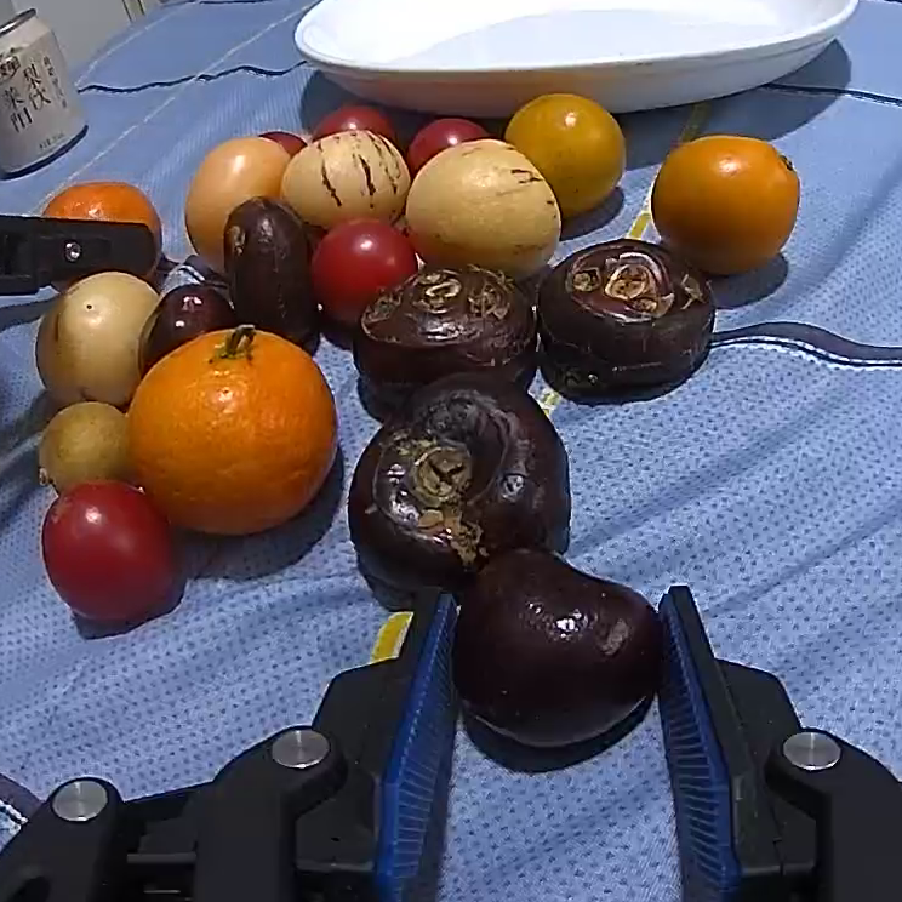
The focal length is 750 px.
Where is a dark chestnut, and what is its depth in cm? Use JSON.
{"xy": [456, 484], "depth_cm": 13.7}
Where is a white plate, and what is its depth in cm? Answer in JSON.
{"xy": [631, 18], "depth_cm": 33.2}
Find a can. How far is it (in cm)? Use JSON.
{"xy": [18, 90], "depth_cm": 31.2}
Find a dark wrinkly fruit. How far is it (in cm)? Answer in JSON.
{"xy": [267, 249], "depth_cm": 17.2}
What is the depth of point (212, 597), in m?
0.144
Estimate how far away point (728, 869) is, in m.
0.063
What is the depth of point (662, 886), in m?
0.096
